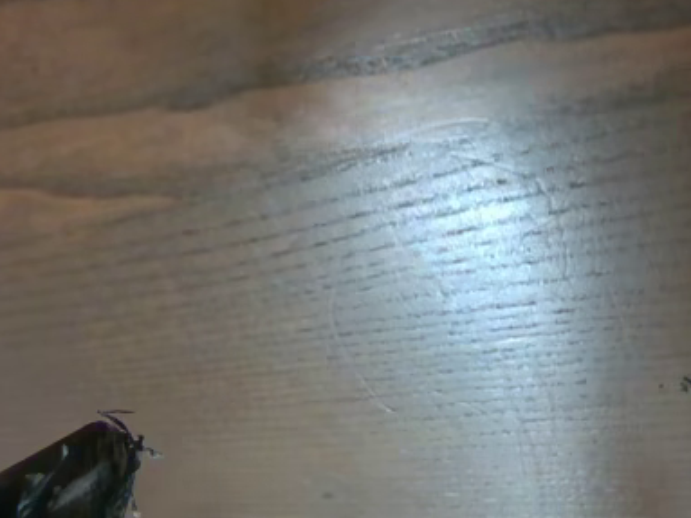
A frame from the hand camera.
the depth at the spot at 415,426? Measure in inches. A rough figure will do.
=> Depth: 7 in.
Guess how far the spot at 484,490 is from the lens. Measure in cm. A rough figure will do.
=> About 19 cm.
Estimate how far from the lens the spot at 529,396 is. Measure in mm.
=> 158 mm, roughly.
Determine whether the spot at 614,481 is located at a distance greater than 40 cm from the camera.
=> no
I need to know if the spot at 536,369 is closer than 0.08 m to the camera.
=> no
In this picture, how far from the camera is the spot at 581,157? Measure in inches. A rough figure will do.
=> The spot at 581,157 sits about 4 in away.
